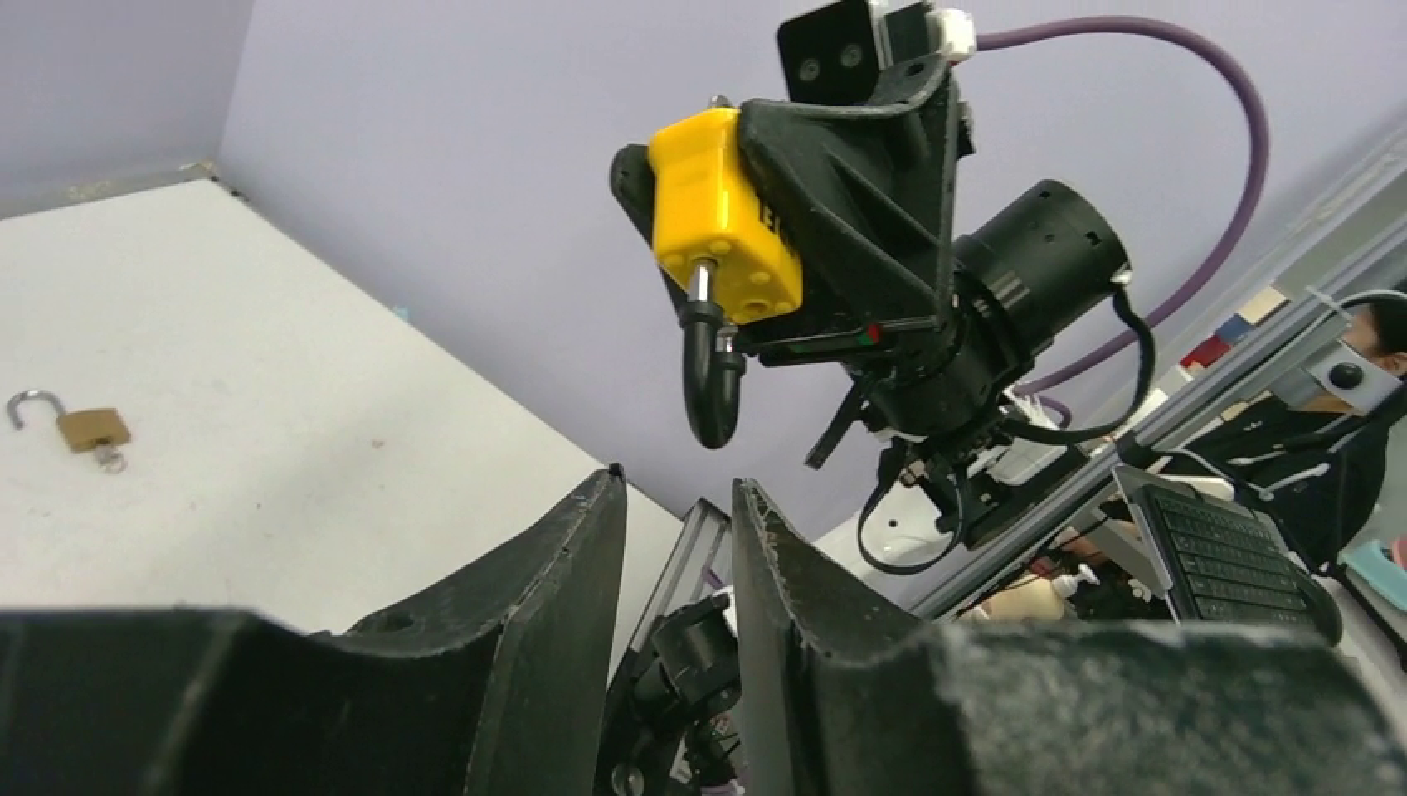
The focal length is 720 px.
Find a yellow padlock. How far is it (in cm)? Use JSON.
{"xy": [722, 216], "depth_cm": 16.0}
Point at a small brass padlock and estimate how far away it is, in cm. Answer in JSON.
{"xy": [75, 428], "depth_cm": 54.6}
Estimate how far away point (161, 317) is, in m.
0.667
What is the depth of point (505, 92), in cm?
75.7
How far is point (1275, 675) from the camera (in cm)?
3.2
